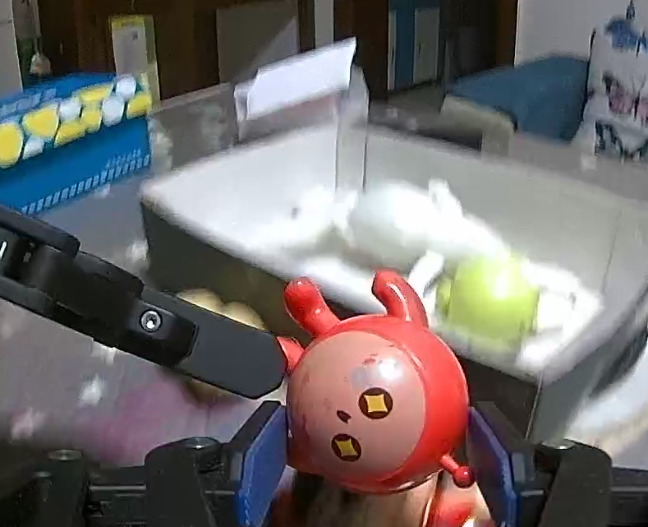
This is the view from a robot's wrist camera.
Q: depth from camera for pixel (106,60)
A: 3.79 m
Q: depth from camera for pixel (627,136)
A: 1.46 m
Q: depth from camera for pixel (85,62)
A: 3.56 m
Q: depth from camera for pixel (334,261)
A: 0.43 m
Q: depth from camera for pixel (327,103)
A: 0.60 m
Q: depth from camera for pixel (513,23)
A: 2.06 m
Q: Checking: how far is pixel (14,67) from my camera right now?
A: 3.89 m
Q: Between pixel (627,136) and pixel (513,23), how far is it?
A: 0.82 m
